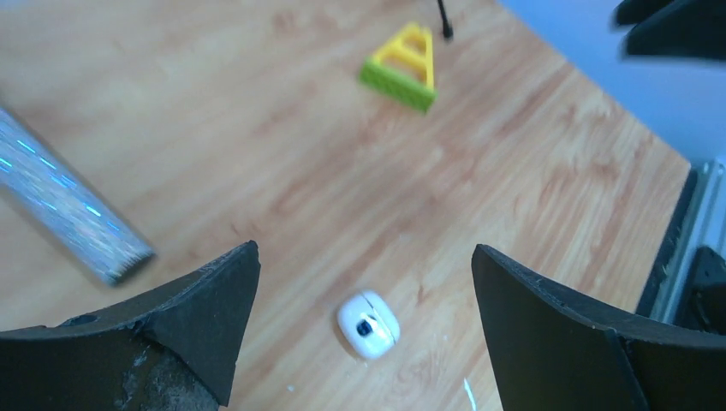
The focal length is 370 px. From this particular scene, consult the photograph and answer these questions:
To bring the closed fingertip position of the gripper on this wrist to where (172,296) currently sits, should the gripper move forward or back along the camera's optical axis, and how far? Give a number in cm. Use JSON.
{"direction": "back", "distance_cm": 6.0}

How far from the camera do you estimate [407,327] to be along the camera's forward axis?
34.3cm

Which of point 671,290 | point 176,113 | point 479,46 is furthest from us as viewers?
point 479,46

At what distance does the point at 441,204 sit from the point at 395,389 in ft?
0.64

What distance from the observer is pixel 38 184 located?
26.8 cm

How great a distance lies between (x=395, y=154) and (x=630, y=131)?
0.42 meters

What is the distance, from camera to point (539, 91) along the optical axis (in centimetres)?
55.8

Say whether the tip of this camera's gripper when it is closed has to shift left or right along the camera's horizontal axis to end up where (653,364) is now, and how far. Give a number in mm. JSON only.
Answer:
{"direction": "right", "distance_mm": 45}

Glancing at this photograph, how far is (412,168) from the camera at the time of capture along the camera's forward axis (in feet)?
1.39

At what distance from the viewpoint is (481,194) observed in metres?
0.44

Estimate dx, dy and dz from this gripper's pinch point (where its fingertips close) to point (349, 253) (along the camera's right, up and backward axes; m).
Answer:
(-0.018, -0.026, -0.208)

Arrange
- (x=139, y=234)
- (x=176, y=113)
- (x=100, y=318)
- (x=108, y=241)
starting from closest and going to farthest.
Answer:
1. (x=100, y=318)
2. (x=108, y=241)
3. (x=139, y=234)
4. (x=176, y=113)

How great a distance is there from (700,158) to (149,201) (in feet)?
2.73

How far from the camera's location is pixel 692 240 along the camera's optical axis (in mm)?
513

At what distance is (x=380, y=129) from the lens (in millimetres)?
435

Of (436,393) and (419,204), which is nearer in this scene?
(436,393)

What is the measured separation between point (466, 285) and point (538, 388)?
294mm

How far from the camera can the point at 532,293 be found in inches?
3.80

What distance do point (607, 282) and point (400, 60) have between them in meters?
0.38

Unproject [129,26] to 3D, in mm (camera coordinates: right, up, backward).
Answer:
(-259, 198, -395)

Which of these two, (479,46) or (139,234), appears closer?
(139,234)

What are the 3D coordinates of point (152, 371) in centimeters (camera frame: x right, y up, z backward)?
(-4.5, -3.3, -7.6)

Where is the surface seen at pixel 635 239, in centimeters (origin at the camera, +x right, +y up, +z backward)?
(35.0, -4.0, -48.1)

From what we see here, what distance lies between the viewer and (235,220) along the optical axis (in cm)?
33.9

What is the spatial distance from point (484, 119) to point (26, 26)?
514 mm

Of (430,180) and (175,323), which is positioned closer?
(175,323)

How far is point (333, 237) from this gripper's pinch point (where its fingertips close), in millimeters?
213
